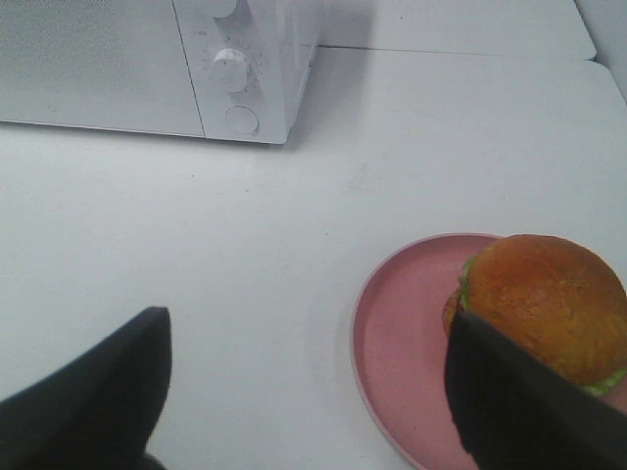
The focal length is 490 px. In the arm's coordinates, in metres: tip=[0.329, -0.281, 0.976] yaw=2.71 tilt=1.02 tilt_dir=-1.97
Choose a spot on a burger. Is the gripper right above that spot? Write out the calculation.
Burger: at (550, 303)
Where the gripper would land: below the picture
Offset right in the picture ≈ 0.140 m
Offset up in the picture ≈ 0.091 m
Picture right, in the arm's axes = (cos(yaw), sin(yaw)) = (cos(2.71), sin(2.71)) = (-0.908, 0.418)
Picture up, in the arm's axes = (-sin(yaw), cos(yaw)) = (-0.418, -0.908)
Move = offset right × picture right + offset up × picture up = 0.140 × (-0.908, 0.418) + 0.091 × (-0.418, -0.908) = (-0.165, -0.024) m
Target = tip + move = (0.329, -0.281) + (-0.165, -0.024) = (0.164, -0.305) m
Distance to move = √((-0.165)² + (-0.024)²) = 0.167 m
Lined up (within 0.02 m)? 0.167 ≥ 0.02, so no
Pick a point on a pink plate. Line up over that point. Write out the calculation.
Pink plate: at (402, 334)
Where the gripper would land: below the picture
Offset right in the picture ≈ 0.064 m
Offset up in the picture ≈ 0.112 m
Picture right, in the arm's axes = (cos(yaw), sin(yaw)) = (cos(2.71), sin(2.71)) = (-0.908, 0.418)
Picture up, in the arm's axes = (-sin(yaw), cos(yaw)) = (-0.418, -0.908)
Move = offset right × picture right + offset up × picture up = 0.064 × (-0.908, 0.418) + 0.112 × (-0.418, -0.908) = (-0.105, -0.075) m
Target = tip + move = (0.329, -0.281) + (-0.105, -0.075) = (0.224, -0.356) m
Distance to move = √((-0.105)² + (-0.075)²) = 0.129 m
Lined up already (within 0.02 m)? 0.129 ≥ 0.02, so no
